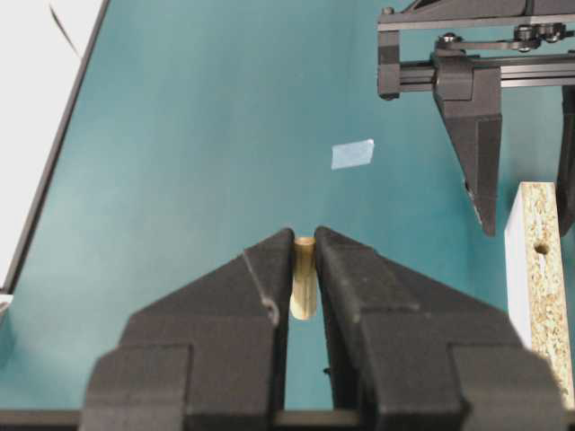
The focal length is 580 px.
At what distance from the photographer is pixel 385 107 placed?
1.300 feet

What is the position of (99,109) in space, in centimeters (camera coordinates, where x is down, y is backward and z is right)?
(-9.3, -47.5, -15.0)

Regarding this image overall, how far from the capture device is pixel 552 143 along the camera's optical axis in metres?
0.367

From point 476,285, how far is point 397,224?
0.058 meters

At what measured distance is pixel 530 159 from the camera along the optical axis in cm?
36.4

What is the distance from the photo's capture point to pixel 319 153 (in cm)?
39.4

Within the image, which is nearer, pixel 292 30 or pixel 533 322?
pixel 533 322

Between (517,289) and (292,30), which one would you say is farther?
(292,30)

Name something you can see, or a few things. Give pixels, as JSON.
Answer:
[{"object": "rod", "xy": [305, 279]}]

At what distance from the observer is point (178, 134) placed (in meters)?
0.440

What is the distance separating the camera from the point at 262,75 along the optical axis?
1.451ft

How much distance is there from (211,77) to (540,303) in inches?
11.95

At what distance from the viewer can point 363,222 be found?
35.9 cm

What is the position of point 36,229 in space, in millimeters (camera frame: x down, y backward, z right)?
(4, -432, -183)

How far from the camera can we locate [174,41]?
48.8 centimetres

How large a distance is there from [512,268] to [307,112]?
0.180 meters

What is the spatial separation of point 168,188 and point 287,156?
8.8 cm
